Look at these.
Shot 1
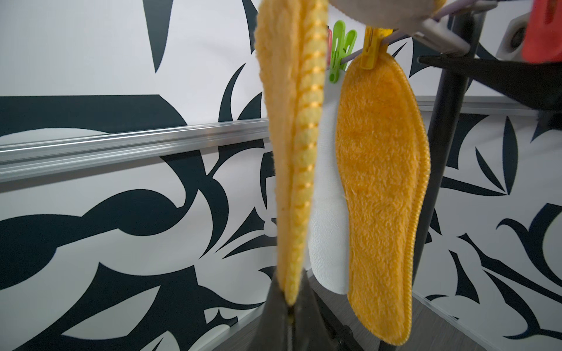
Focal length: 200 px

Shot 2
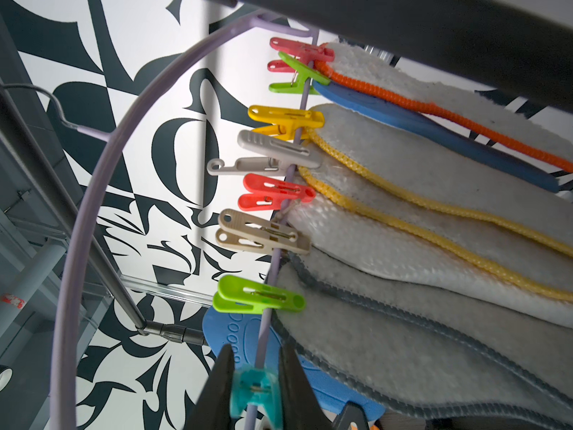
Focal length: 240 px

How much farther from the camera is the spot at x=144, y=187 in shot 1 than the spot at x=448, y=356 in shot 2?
14.8 centimeters
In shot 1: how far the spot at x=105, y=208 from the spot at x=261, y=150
approx. 25.3 centimeters
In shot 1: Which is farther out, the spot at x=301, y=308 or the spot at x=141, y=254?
the spot at x=141, y=254
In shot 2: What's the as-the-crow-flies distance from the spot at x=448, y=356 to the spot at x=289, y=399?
approx. 11.6 centimeters
